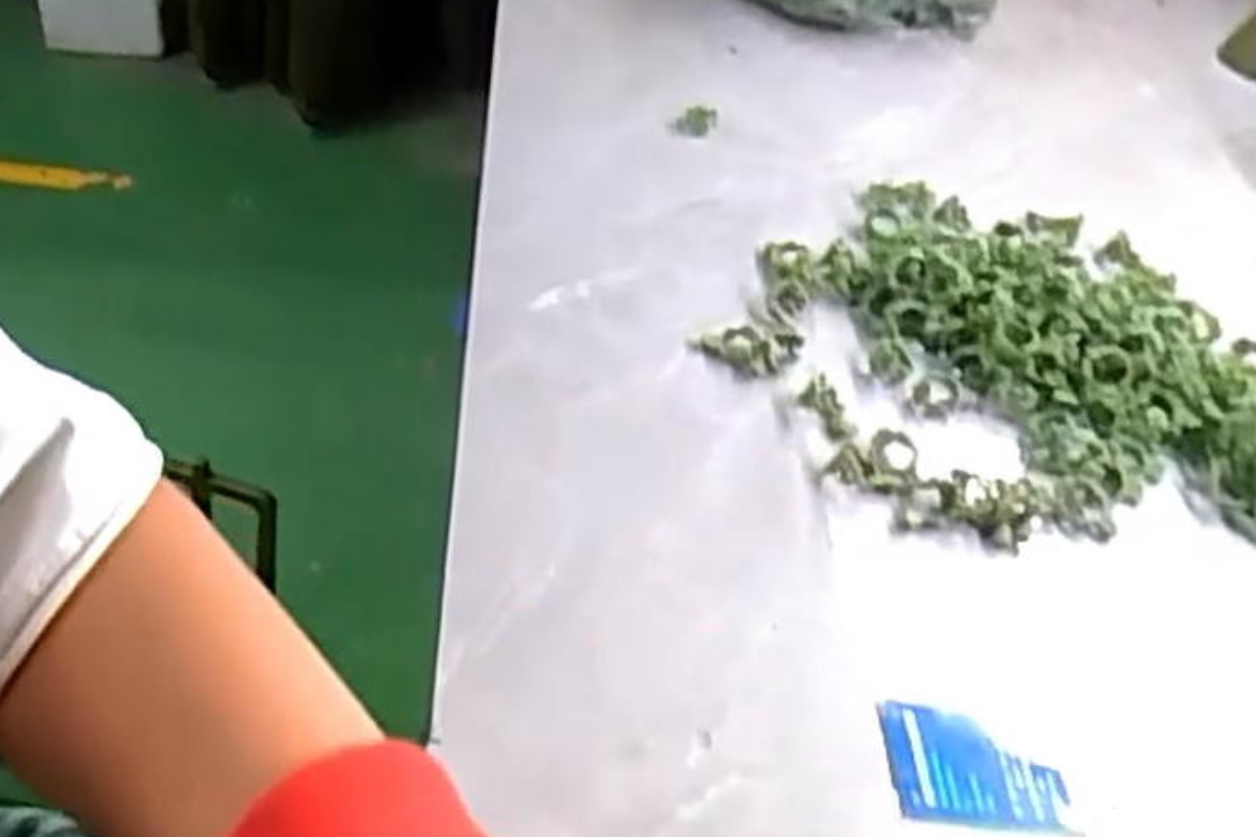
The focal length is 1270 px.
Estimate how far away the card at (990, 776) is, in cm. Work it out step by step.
Edge pixels: (878, 706), (1079, 833)
Real size ≈ 8.6 cm
Size in pixels = √((1079 - 878)² + (833 - 706)²) = 238 px
Depth = focal length · real size / size in pixels = 1270 · 8.6 / 238 = 45.9 cm
